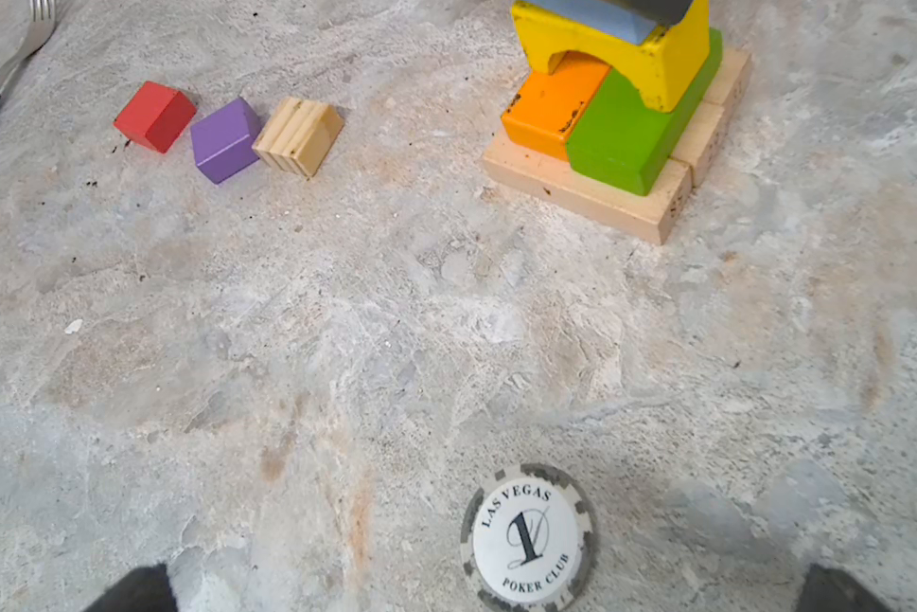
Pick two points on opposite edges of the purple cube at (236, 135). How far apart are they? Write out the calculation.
Actual size ≈ 3.6 cm
Edges: (194, 161), (260, 121)
Apparent size = √((260 − 194)² + (161 − 121)²) = 77 px
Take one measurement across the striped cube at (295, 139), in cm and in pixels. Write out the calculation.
Actual size ≈ 3.4 cm
Edges: (279, 169), (317, 102)
Apparent size = √((317 − 279)² + (169 − 102)²) = 77 px
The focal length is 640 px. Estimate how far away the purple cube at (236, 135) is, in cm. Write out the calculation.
Depth = focal length × actual size ÷ apparent size = 640 × 3.6 ÷ 77 = 29.9 cm
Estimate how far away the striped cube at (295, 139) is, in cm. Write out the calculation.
Depth = focal length × actual size ÷ apparent size = 640 × 3.4 ÷ 77 = 28.3 cm
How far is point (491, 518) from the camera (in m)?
0.193
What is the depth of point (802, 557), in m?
0.167
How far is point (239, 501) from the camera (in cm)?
22.7
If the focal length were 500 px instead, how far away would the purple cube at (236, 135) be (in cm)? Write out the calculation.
Depth = focal length × actual size ÷ apparent size = 500 × 3.6 ÷ 77 = 23.4 cm
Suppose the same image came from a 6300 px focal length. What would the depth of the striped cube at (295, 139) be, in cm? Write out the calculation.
Depth = focal length × actual size ÷ apparent size = 6300 × 3.4 ÷ 77 = 278.2 cm
